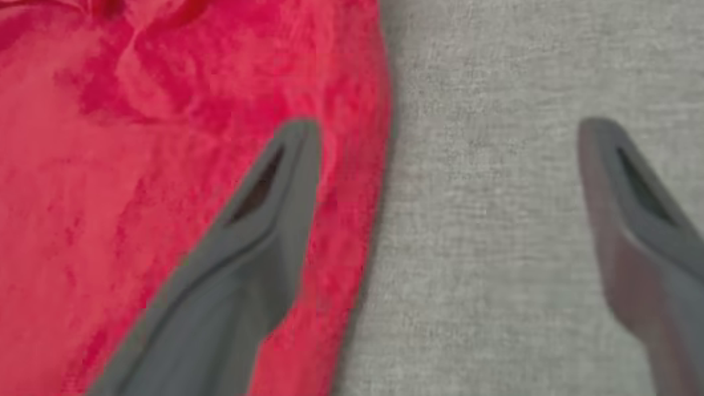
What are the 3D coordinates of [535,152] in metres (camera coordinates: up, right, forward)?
(0.013, 0.051, 0.177)

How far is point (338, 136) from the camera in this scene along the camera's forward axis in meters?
0.190

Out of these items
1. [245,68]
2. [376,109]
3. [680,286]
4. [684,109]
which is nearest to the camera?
[680,286]

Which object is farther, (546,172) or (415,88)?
(415,88)

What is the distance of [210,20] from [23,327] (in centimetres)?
11.7

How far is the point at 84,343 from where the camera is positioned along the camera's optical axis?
0.675 feet

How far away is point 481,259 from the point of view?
0.560 ft

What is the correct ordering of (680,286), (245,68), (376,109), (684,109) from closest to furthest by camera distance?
(680,286), (684,109), (376,109), (245,68)

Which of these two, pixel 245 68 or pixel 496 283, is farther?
pixel 245 68

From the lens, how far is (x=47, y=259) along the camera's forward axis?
22.6 centimetres

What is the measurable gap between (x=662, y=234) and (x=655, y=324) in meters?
0.011

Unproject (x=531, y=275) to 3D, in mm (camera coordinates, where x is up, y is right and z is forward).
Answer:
(-19, 45, 164)

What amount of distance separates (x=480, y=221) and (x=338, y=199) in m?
0.040

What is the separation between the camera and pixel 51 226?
232mm

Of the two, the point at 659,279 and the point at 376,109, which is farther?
the point at 376,109

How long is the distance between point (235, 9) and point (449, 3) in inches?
3.15

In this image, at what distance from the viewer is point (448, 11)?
0.212 m

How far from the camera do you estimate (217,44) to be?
0.238 meters

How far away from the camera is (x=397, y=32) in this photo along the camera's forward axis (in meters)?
0.217

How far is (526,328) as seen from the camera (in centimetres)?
15.9

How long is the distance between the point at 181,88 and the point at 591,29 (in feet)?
0.468

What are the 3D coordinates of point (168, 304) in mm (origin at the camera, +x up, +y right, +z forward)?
(-11, -20, 77)

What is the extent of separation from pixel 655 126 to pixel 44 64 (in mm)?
233
